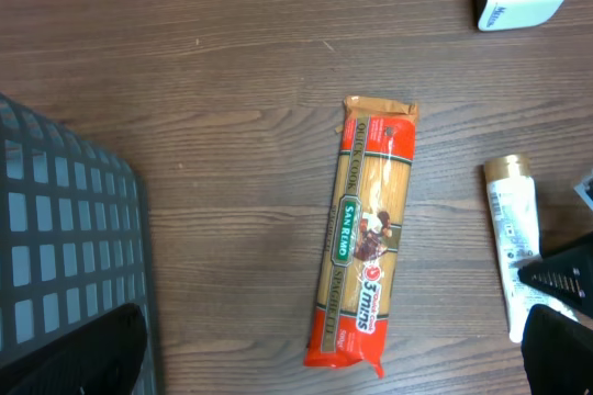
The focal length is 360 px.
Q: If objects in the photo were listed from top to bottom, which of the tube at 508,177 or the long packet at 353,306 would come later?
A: the long packet
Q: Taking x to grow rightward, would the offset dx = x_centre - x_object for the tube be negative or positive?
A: negative
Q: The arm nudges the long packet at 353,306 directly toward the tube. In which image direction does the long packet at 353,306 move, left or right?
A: right
